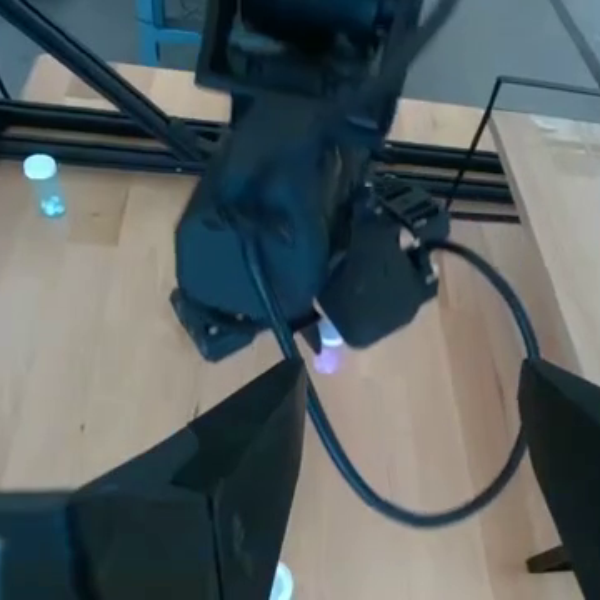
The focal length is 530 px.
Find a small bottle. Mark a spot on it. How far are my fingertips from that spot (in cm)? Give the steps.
Where the fingertips would meet: pixel (408, 385), depth: about 10.9 cm
Small bottle: pixel (42, 167), depth: about 50.0 cm
Ahead = object depth - fingertip depth = 50.0 - 10.9 = 39.1 cm
Right of the fingertips: about -30.8 cm
Down from the fingertips: about -13.9 cm
Straight-line distance = sqrt(ahead^2 + right^2 + down^2) = sqrt(39.1^2 + (-30.8)^2 + (-13.9)^2) = 51.7 cm
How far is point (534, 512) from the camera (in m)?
0.469
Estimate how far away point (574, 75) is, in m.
2.736
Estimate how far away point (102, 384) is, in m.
0.457
